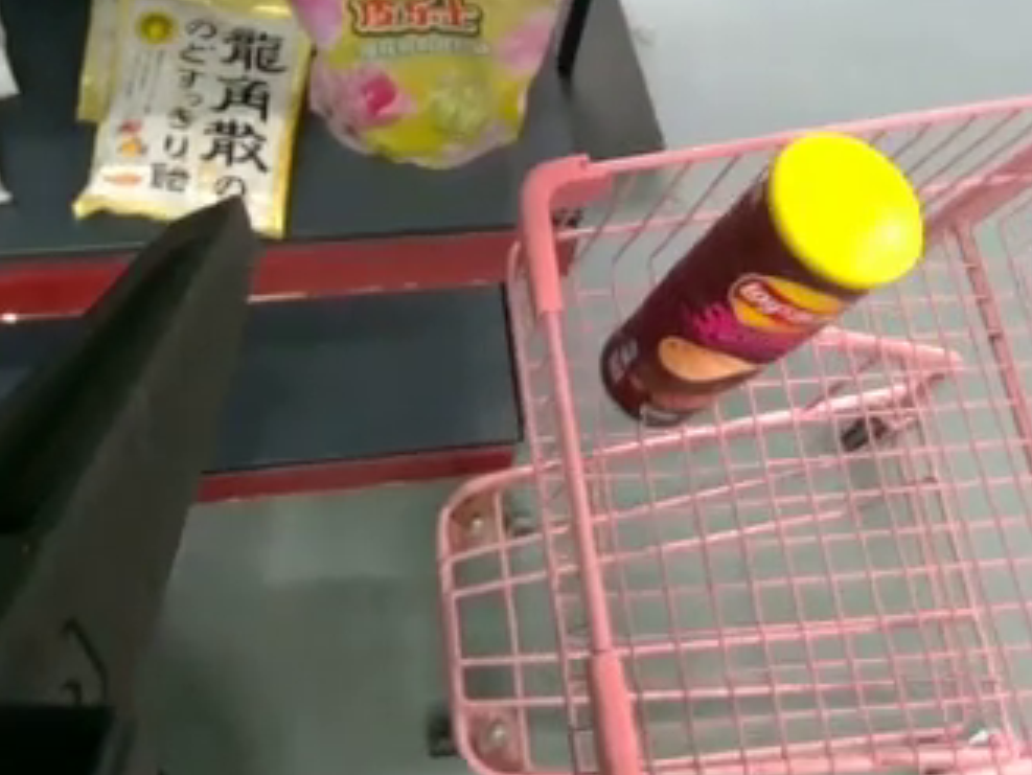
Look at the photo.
Ranking the objects by how close they appear to the image's bottom edge, closest first, does the yellow lid rank above the pink cart? Format: JSON
Answer: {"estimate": "no"}
If this photo were rotated a quarter turn anticlockwise, which part would the yellow lid end up in, top or bottom? Format: JSON
Answer: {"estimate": "top"}
Suppose a robot drags the pink cart a little to the left. Relative to the image, is that toward the centre or away from the centre? Format: JSON
Answer: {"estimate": "toward the centre"}
